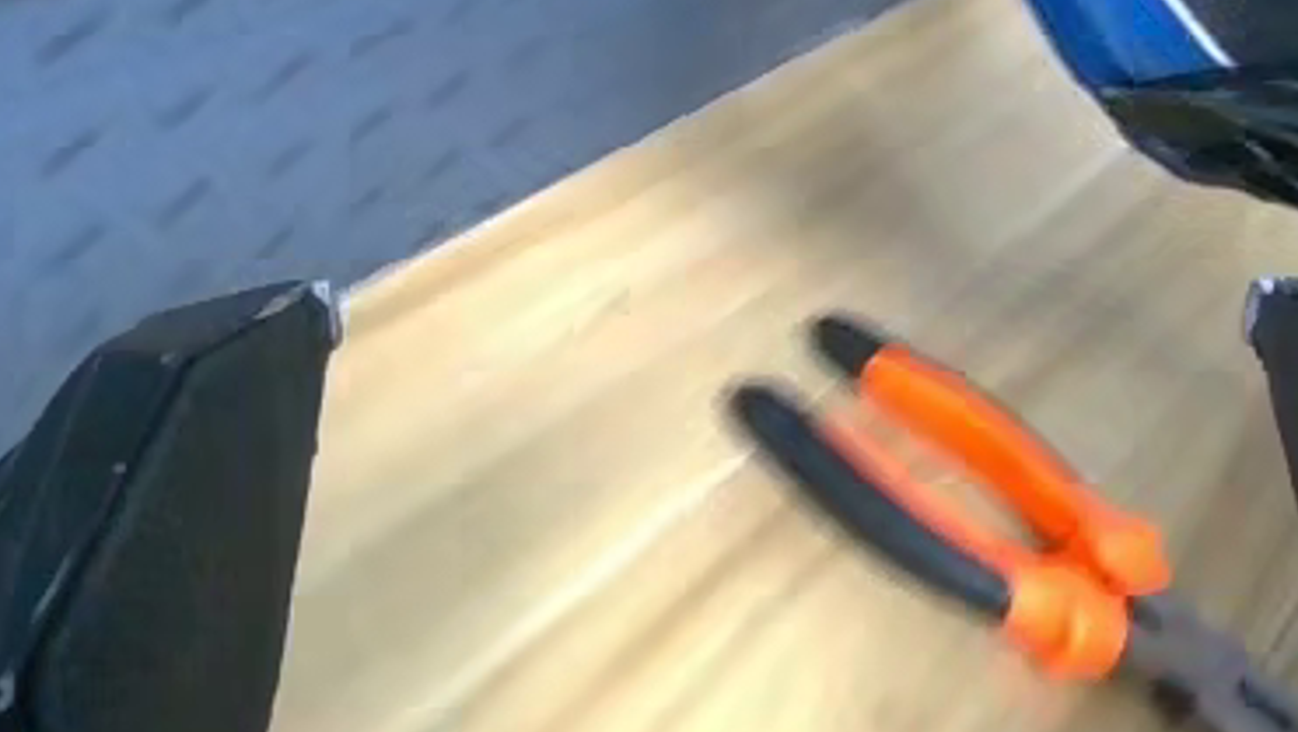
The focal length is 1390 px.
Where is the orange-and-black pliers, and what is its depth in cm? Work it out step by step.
Pixel: (1086, 604)
Edges: (1006, 631), (1102, 502)
Apparent span = √((1102 − 1006)² + (631 − 502)²) = 161 px
Actual span ≈ 3.9 cm
Depth = focal length × actual span ÷ apparent span = 1390 × 3.9 ÷ 161 = 33.7 cm
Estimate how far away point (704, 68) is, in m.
0.41
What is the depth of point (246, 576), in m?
0.09
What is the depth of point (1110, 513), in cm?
32.7
